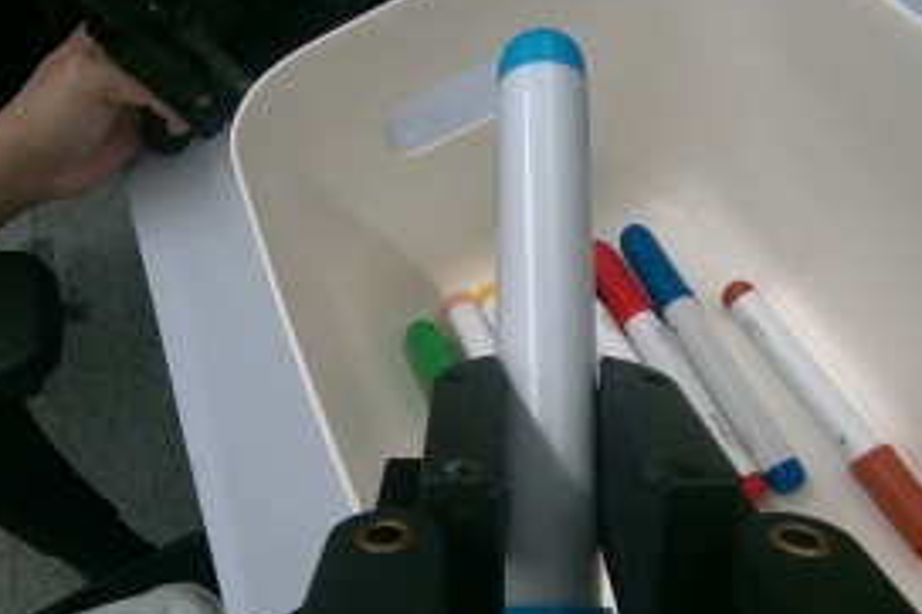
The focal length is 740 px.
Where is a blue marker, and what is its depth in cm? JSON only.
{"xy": [767, 442], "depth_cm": 28.1}
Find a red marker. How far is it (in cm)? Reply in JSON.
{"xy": [615, 286], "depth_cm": 31.8}
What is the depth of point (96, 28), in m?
0.341
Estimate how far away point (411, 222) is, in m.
0.314
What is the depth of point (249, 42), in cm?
41.1
